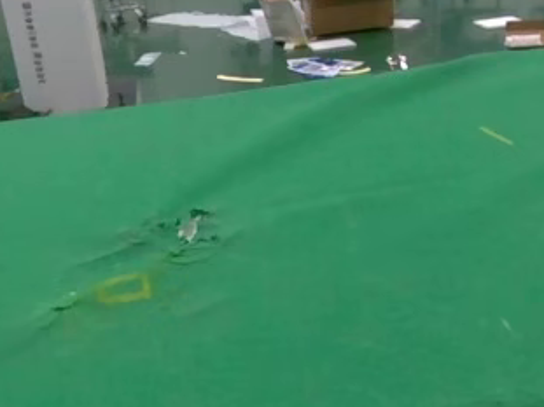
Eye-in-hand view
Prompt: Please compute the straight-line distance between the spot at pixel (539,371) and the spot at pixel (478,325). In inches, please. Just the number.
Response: 1.8

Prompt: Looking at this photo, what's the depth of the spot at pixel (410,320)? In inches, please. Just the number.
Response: 15.8

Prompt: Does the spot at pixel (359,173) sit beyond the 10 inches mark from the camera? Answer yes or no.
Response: yes

